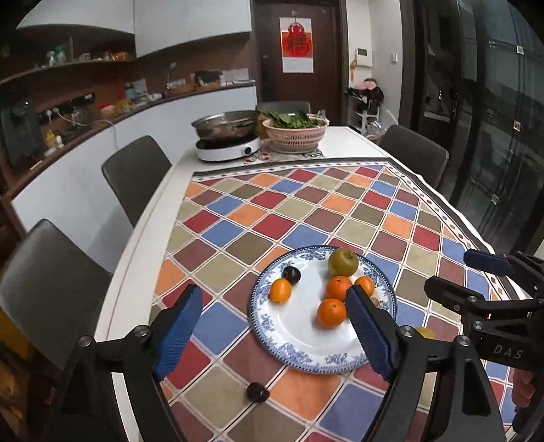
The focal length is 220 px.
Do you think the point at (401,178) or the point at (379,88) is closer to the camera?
The point at (401,178)

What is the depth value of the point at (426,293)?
130 mm

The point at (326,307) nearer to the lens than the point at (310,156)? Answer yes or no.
Yes

